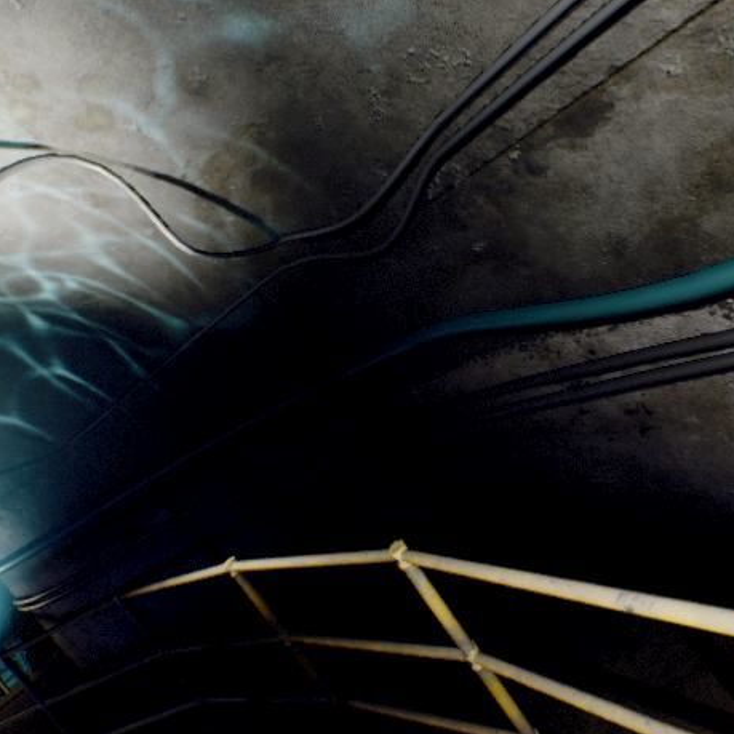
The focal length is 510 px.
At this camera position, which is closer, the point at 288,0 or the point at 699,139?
the point at 699,139

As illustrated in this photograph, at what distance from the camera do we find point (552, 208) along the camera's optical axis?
2170 millimetres

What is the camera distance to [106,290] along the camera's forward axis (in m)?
3.68

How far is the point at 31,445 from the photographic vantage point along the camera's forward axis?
501 centimetres

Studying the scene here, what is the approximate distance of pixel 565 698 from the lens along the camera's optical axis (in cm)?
166

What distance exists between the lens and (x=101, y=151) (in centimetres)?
256

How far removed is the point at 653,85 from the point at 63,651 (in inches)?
371

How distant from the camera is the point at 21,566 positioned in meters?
5.80

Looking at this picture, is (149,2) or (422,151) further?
(422,151)

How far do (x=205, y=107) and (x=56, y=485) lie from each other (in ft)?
14.5

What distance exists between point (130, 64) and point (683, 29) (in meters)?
2.08

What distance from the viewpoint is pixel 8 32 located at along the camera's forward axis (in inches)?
74.1

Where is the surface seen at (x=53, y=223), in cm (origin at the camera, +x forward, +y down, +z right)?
(305, -87, -187)

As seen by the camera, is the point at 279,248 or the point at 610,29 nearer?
the point at 610,29

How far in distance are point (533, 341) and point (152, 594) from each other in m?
4.90

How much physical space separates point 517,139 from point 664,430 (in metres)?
1.60

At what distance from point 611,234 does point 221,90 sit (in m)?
1.82

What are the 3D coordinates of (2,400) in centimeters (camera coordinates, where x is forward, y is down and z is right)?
(460, 27, -318)

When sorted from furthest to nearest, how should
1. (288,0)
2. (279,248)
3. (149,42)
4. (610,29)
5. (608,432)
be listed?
1. (279,248)
2. (608,432)
3. (149,42)
4. (288,0)
5. (610,29)

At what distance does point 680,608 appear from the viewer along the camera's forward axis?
108 cm

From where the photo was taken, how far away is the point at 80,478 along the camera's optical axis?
205 inches

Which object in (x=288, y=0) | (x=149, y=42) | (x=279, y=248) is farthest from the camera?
(x=279, y=248)

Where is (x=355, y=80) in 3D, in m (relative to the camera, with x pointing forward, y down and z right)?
(2.09, -1.22, -0.04)
